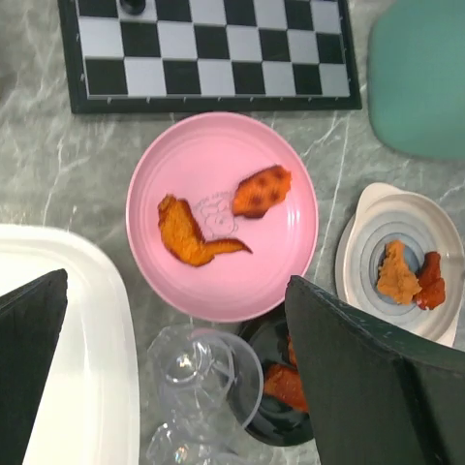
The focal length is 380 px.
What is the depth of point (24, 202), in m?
0.329
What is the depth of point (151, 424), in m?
0.357
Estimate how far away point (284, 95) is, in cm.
39.5
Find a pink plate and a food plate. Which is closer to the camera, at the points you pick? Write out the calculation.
Pink plate: at (199, 160), depth ~ 37.5 cm
Food plate: at (390, 213), depth ~ 44.7 cm
Depths: 37.5 < 44.7
Answer: pink plate
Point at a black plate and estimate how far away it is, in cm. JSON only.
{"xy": [279, 425], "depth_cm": 38.3}
